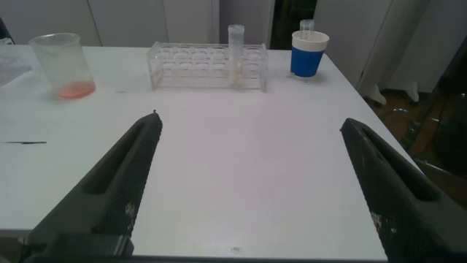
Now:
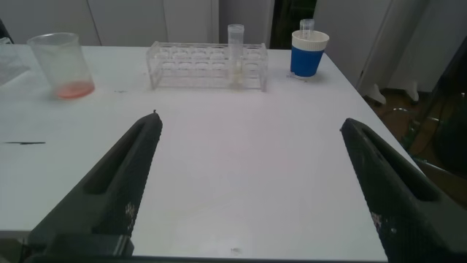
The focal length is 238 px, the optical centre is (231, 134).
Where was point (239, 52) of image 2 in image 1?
[240, 53]
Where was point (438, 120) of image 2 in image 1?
[439, 120]
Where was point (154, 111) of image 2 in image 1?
[154, 111]
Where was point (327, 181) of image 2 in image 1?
[327, 181]
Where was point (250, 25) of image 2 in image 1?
[251, 25]
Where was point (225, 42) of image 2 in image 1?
[226, 42]
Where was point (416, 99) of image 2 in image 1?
[416, 100]
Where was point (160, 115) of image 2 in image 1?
[160, 115]
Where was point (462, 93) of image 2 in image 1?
[463, 94]
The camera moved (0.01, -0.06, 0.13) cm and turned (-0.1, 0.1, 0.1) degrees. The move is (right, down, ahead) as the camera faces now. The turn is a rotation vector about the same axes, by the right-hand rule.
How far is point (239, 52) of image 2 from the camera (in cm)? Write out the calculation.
Same point in image 1: (240, 53)
Lens distortion: small
With the camera's turn undone = (240, 53) rotated by (0.1, -0.1, -0.1) degrees = (239, 53)
Shift in y = 53 - 52 = 1 px, too small to triangulate
Depth ~ 47.0 cm
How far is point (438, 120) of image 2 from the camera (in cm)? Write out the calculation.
Same point in image 1: (439, 120)
Lens distortion: small
With the camera's turn undone = (439, 120) rotated by (0.1, -0.1, -0.1) degrees = (438, 119)
Shift in y = 119 - 120 = -1 px, too small to triangulate
Depth ~ 139.1 cm
